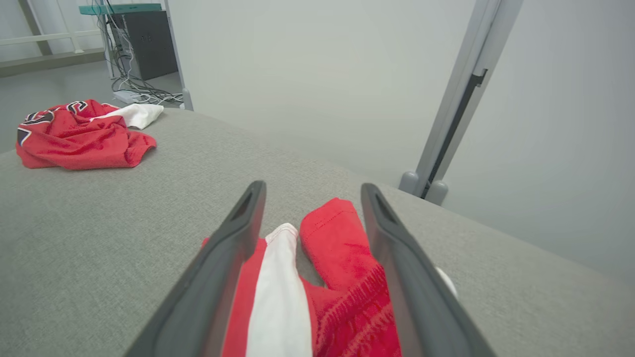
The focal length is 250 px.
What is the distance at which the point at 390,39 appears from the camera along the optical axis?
1.647ft

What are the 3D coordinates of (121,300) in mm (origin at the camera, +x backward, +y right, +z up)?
(-189, -157, -101)

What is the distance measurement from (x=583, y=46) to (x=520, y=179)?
0.248 metres

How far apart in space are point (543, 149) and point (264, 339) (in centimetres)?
56.7

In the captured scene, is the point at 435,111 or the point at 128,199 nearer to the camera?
the point at 128,199

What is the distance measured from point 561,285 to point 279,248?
0.289m

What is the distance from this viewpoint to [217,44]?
80.1cm

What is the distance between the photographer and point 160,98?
148.9cm

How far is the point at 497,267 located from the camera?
247mm

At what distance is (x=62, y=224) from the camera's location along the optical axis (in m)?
0.246

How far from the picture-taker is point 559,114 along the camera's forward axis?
0.404 metres

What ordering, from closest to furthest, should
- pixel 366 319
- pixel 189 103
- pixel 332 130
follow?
pixel 366 319
pixel 332 130
pixel 189 103

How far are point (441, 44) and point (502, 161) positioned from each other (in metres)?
0.267

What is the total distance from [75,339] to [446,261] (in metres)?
0.321

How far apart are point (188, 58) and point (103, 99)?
1.014 m

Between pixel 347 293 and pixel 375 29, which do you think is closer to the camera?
pixel 347 293

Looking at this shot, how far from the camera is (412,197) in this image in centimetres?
35.7

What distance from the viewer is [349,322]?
0.471 ft

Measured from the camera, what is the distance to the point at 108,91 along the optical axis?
158.9 cm

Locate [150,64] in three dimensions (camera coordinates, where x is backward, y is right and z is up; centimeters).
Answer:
(-179.0, -124.9, 83.5)

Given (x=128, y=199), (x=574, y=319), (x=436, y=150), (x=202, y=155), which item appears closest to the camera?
(x=574, y=319)

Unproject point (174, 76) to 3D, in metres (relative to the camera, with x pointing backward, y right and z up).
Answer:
(-1.907, -1.126, 0.788)

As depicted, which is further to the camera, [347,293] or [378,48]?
[378,48]
